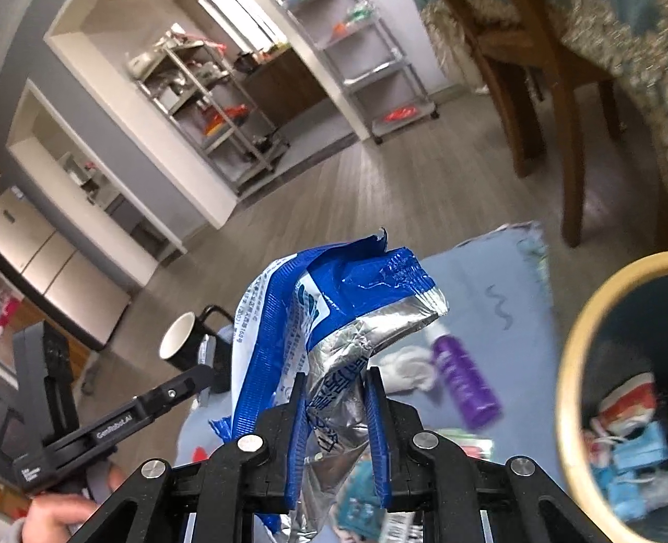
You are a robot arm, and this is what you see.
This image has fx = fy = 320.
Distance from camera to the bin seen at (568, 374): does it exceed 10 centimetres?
yes
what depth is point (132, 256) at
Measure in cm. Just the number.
256.9
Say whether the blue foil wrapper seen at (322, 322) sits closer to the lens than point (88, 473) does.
yes
